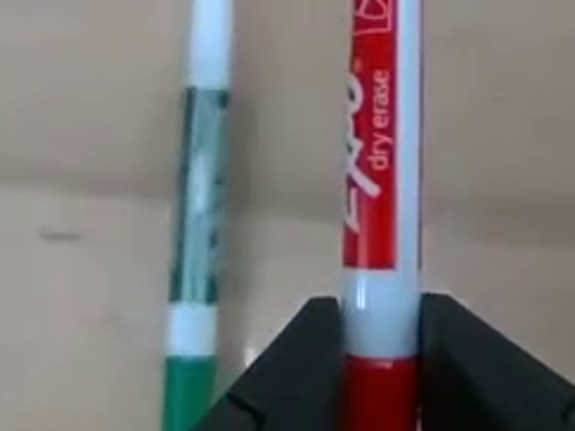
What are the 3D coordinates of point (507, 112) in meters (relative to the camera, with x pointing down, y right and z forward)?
(-0.021, 0.044, 0.150)

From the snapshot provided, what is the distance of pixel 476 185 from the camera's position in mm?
153

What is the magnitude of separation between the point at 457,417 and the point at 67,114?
0.513 ft

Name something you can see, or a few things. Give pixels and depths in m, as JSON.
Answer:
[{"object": "red marker", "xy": [375, 76], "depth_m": 0.096}]

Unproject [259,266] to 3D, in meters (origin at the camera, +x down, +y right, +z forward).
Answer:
(0.012, -0.006, 0.176)

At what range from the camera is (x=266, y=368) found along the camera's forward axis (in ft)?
0.267

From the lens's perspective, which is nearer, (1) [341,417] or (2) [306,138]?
(1) [341,417]

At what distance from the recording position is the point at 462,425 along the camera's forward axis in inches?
3.09

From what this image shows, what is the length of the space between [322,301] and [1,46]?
0.158m

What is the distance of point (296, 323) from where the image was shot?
9.6 cm

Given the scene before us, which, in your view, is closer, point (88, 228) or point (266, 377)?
point (266, 377)

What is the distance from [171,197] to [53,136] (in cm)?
4.4

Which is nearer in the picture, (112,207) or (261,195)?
(261,195)

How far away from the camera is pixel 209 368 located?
169 millimetres

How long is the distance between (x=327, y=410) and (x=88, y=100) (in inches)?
5.94

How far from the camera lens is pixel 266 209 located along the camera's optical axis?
0.577 feet

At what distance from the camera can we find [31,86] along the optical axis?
0.703 ft

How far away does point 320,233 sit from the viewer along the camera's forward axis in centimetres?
16.9
